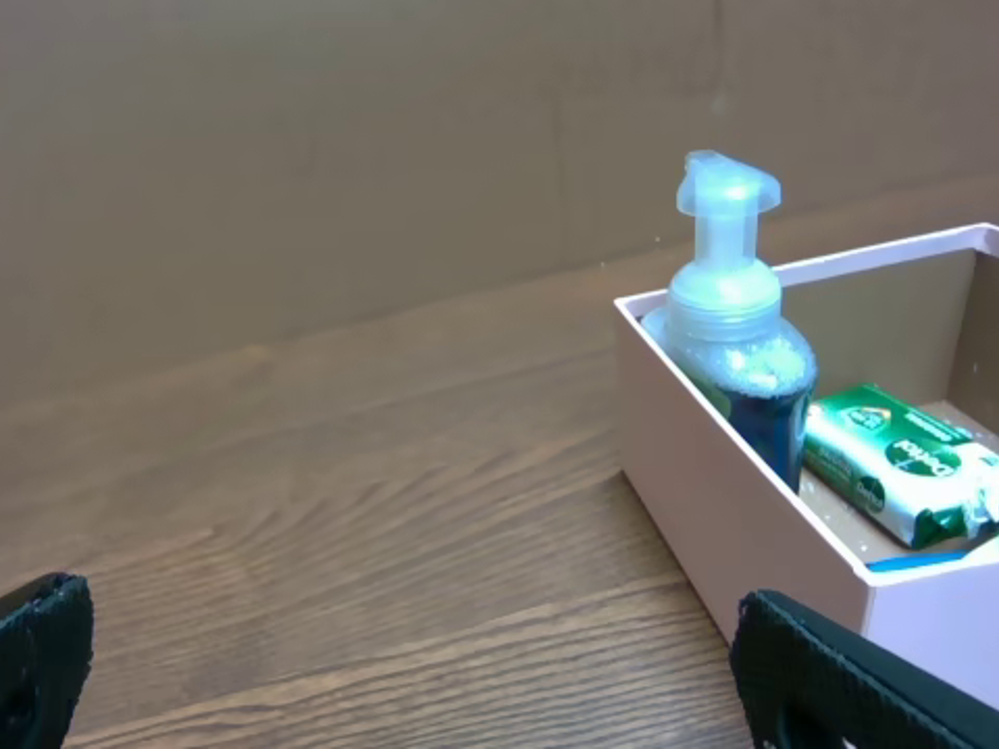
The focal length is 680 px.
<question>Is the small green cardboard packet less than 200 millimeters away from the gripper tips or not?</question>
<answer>no</answer>
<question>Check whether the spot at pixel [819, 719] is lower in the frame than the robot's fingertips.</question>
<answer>Yes.</answer>
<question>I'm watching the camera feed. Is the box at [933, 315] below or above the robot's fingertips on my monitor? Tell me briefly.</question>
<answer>The box at [933, 315] appears above the robot's fingertips in the image.</answer>
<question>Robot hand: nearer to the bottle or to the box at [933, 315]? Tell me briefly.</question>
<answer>The bottle, it's closer.</answer>
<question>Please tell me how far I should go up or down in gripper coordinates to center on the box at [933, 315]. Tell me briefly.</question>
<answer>The gripper should go 49 millimeters down.</answer>
